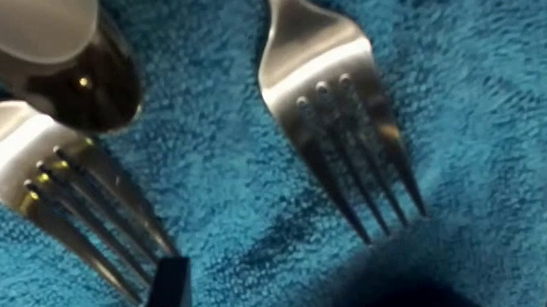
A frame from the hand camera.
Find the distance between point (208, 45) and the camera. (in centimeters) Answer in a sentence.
The camera sees point (208, 45) at a depth of 16.3 cm.
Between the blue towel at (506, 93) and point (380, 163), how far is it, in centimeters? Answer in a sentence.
The distance of point (380, 163) from the blue towel at (506, 93) is about 3.9 cm.
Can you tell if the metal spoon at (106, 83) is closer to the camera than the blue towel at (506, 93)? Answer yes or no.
Yes.
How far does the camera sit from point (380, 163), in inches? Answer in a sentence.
In camera coordinates, point (380, 163) has a depth of 7.2 in.
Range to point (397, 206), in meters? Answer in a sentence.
The depth of point (397, 206) is 0.193 m.
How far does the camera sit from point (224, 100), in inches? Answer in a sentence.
From the viewpoint of this photo, point (224, 100) is 6.7 in away.
